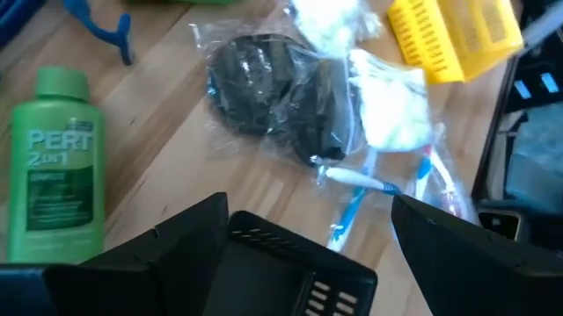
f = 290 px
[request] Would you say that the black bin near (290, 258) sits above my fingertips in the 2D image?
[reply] No.
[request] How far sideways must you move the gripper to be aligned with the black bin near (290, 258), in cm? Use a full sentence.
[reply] The lateral offset of the black bin near (290, 258) from the gripper fingertips is 0.5 cm to the left.
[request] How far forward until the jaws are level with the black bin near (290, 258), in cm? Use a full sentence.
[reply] Moving straight along its axis, the tool tip reaches the level of the black bin near (290, 258) after 7.2 cm.
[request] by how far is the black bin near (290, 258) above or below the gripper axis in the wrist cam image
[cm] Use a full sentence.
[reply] The TCP, moving up or down in the tool frame to center on the black bin near (290, 258), needs to go 8.1 cm down.
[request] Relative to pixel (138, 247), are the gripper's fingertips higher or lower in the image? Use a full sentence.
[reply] The gripper's fingertips are higher in the image.
